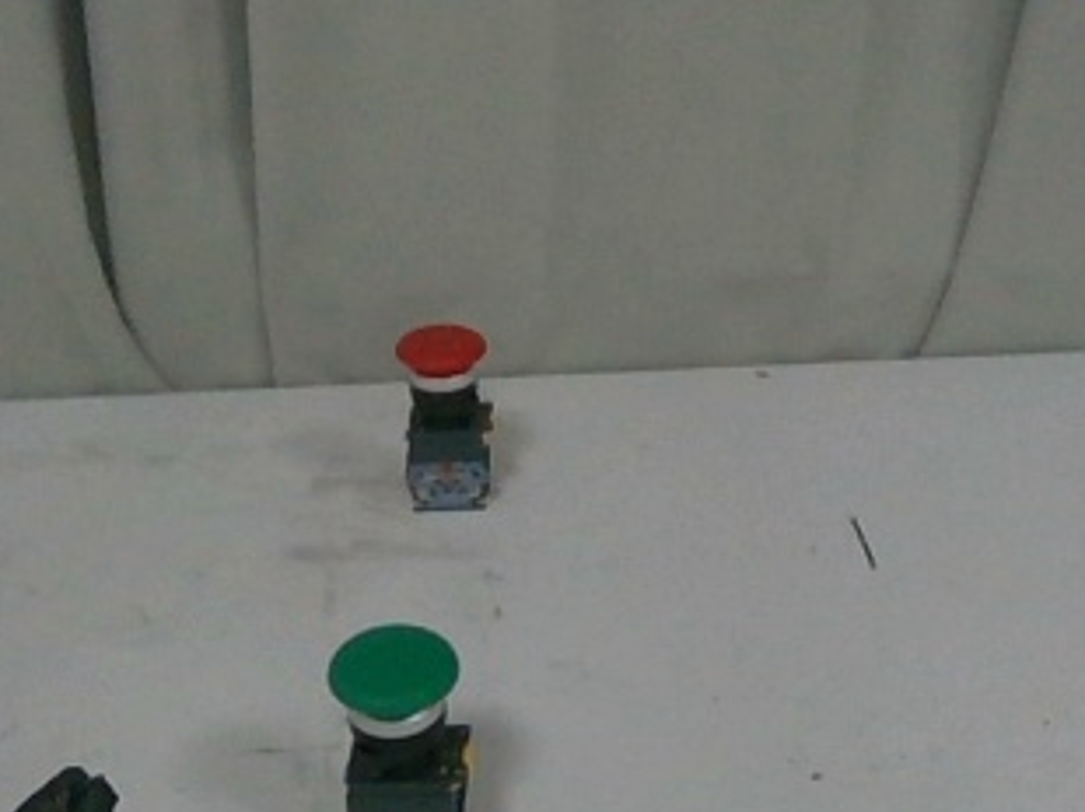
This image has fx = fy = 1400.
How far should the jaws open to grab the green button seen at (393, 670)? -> about 3.6 centimetres
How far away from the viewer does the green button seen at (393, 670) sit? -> about 40.4 centimetres
